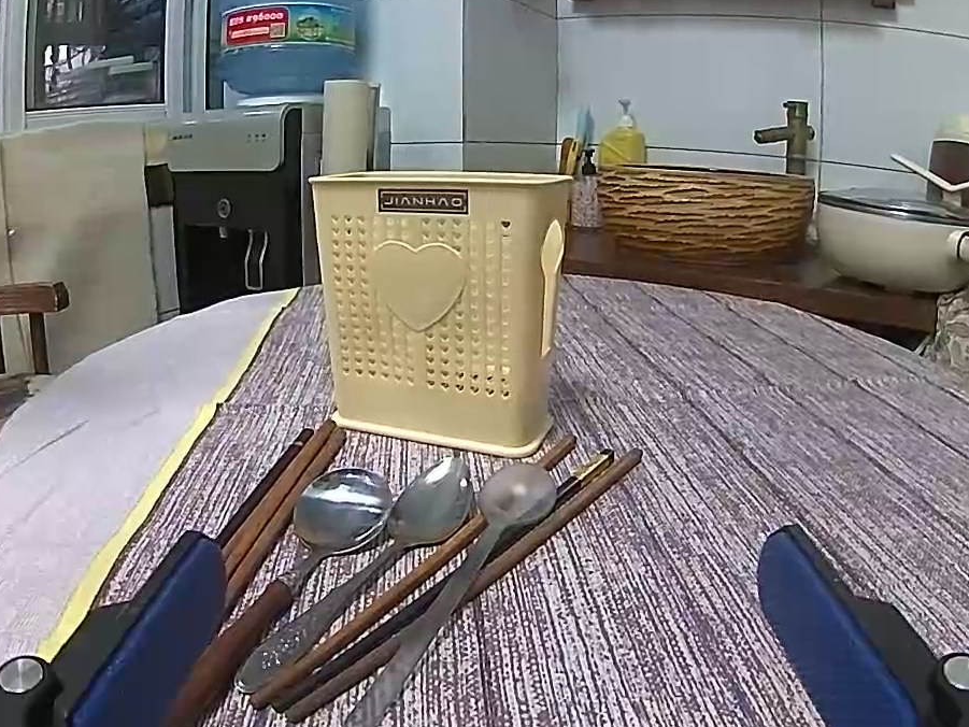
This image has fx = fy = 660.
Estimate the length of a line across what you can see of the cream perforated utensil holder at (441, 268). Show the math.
True size ≈ 13.3 cm
Opposite edges: (325, 307), (554, 316)
Size in the image = √((554 − 325)² + (316 − 307)²) = 229 px
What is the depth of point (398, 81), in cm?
113.7
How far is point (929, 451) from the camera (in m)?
0.36
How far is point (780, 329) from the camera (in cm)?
62.4
